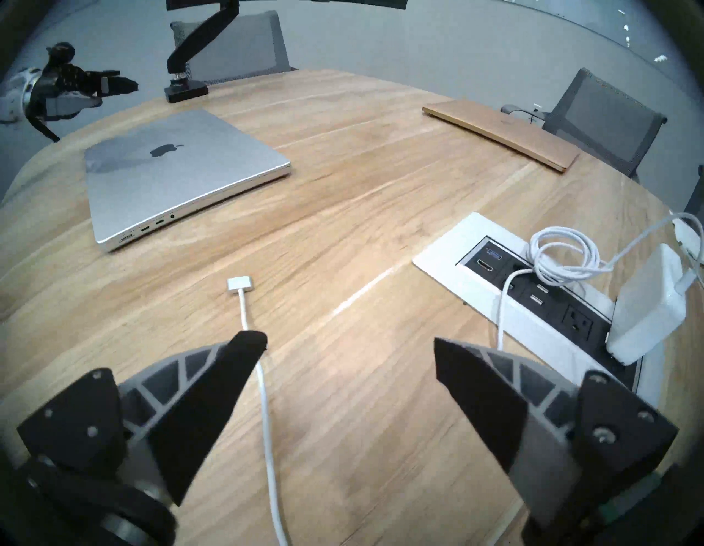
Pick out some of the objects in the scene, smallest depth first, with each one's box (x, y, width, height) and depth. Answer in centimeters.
white charging cable: [227, 277, 61, 269], 20.2 cm
white charging cable: [497, 213, 207, 137], 21.5 cm
silver laptop: [85, 110, 206, 141], 27.5 cm
black monitor arm: [164, 0, 75, 103], 55.6 cm
black monitor: [311, 0, 97, 10], 75.6 cm
gray mesh chair: [171, 11, 124, 74], 94.8 cm

